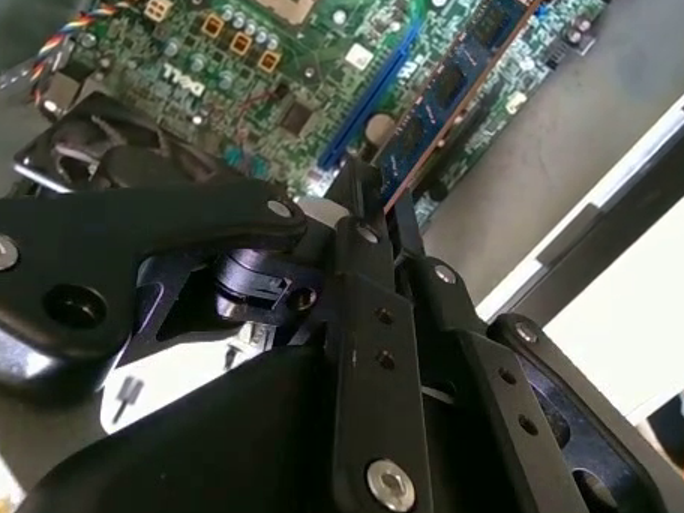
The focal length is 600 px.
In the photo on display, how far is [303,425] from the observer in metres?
0.077

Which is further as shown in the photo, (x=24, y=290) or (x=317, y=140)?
(x=317, y=140)

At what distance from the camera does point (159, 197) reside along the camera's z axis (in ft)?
0.316

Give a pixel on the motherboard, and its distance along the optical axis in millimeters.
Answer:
(318, 60), 345 millimeters

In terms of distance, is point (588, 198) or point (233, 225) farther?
point (588, 198)

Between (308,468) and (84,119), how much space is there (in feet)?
0.844

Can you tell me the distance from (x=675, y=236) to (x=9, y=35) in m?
0.437

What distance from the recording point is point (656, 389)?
0.512 metres

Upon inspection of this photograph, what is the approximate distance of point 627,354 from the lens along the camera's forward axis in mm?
489

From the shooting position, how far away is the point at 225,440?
2.74 inches

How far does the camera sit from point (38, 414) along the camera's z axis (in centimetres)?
6.8

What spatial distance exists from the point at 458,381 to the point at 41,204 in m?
0.066

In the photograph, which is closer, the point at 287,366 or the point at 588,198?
the point at 287,366

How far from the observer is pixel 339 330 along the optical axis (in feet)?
0.286

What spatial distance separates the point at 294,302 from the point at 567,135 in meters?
0.237

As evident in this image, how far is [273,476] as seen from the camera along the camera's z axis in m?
0.069

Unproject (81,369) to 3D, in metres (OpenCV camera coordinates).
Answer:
(-0.029, 0.013, 0.067)

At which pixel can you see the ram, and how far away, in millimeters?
[467, 74], 142 millimeters

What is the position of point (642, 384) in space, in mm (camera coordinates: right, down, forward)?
(257, 109, 509)
